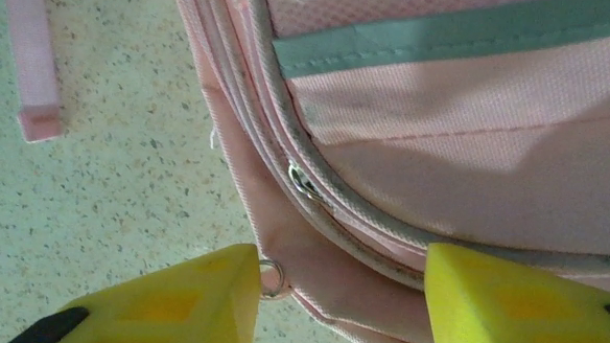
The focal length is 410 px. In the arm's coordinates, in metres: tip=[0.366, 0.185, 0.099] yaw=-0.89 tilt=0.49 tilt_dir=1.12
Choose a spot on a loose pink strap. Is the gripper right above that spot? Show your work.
Loose pink strap: pixel (30, 14)
Where the gripper would land: (352, 244)
Offset right in the picture: about -0.190 m
Offset up in the picture: about 0.086 m
Picture right, in the arm's axes = (cos(yaw), sin(yaw)) = (cos(-0.89), sin(-0.89)) = (0.629, -0.777)
Picture up, in the arm's axes = (-sin(yaw), cos(yaw)) = (0.777, 0.629)
Move = offset right * picture right + offset up * picture up = -0.190 * (0.629, -0.777) + 0.086 * (0.777, 0.629) = (-0.053, 0.202) m
Goal = tip + move = (0.366, 0.185) + (-0.053, 0.202) = (0.313, 0.387) m
Distance to move = sqrt((-0.053)^2 + 0.202^2) = 0.209 m
Lined up (within 0.02 m)? 0.209 >= 0.02, so no
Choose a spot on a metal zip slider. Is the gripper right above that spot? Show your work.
Metal zip slider: pixel (304, 181)
Where the gripper would land: (352, 244)
Offset right in the picture: about -0.010 m
Offset up in the picture: about 0.017 m
Picture right, in the arm's axes = (cos(yaw), sin(yaw)) = (cos(-0.89), sin(-0.89)) = (0.629, -0.777)
Picture up, in the arm's axes = (-sin(yaw), cos(yaw)) = (0.777, 0.629)
Move = offset right * picture right + offset up * picture up = -0.010 * (0.629, -0.777) + 0.017 * (0.777, 0.629) = (0.007, 0.018) m
Goal = tip + move = (0.366, 0.185) + (0.007, 0.018) = (0.373, 0.203) m
Distance to move = sqrt(0.007^2 + 0.018^2) = 0.019 m
Lined up (within 0.02 m)? 0.019 < 0.02, so yes
